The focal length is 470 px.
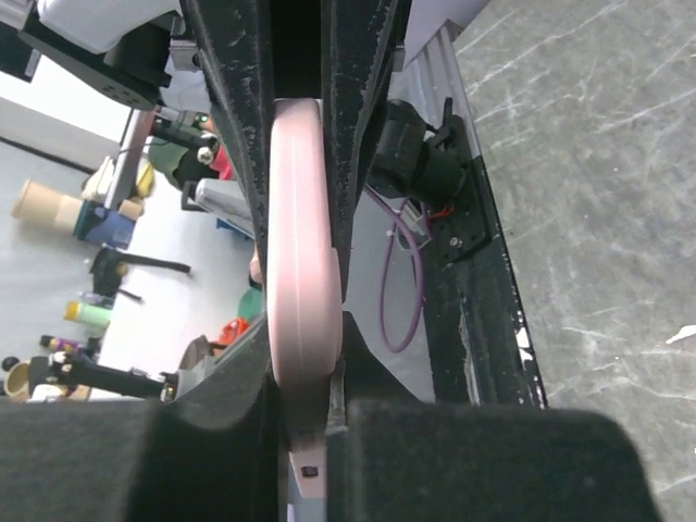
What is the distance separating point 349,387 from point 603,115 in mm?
437

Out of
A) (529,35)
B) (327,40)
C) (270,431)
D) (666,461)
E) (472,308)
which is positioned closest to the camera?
(270,431)

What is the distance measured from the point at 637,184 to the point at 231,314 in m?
2.66

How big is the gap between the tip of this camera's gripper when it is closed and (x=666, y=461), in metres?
0.28

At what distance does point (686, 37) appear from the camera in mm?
380

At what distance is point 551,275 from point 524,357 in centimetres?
7.5

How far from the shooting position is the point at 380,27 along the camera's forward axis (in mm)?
110

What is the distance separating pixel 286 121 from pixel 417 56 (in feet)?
2.33

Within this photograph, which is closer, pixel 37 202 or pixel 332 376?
pixel 332 376

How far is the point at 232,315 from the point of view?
2841mm

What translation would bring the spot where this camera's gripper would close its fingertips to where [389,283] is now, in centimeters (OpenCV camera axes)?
(6.4, 1.1, 46.4)

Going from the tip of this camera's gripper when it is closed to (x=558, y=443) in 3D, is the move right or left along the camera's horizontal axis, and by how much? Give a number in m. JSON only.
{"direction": "right", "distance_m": 0.025}

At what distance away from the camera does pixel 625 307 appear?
35.6cm

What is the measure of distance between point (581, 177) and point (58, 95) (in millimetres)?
3286

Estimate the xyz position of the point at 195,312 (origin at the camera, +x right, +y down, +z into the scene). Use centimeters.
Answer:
(-90.0, 30.4, 274.8)

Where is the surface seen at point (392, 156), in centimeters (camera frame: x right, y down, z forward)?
(4.4, -10.5, 47.5)

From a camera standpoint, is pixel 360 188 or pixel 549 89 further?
pixel 549 89

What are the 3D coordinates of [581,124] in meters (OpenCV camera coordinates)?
(0.216, -0.127, 0.441)

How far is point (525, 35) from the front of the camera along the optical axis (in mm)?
547

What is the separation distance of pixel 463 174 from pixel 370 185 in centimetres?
11.3

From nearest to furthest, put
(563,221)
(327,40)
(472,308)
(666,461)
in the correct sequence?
(327,40) → (666,461) → (563,221) → (472,308)

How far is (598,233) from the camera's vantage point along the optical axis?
39.3 centimetres

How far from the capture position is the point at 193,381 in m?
1.00

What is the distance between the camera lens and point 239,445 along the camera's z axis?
0.199 feet

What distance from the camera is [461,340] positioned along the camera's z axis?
476 mm

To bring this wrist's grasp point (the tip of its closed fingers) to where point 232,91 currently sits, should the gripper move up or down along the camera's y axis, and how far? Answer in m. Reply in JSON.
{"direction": "up", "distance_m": 0.058}

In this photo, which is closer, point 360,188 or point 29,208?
point 360,188
